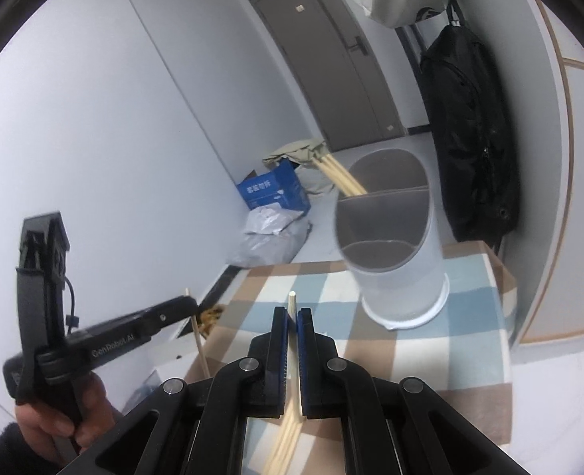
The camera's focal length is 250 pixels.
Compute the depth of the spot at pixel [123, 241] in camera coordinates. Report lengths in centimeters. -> The camera is 84.2cm from the spot at pixel [123, 241].
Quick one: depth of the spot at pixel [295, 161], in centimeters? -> The spot at pixel [295, 161] sits about 153.4cm away.
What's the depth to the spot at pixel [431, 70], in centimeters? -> Close to 32.2cm.
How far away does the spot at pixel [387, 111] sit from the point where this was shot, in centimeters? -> Approximately 198.9cm.
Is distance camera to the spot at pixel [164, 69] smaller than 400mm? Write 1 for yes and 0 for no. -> 0
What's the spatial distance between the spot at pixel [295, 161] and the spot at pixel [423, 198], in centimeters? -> My estimate is 140.7cm.
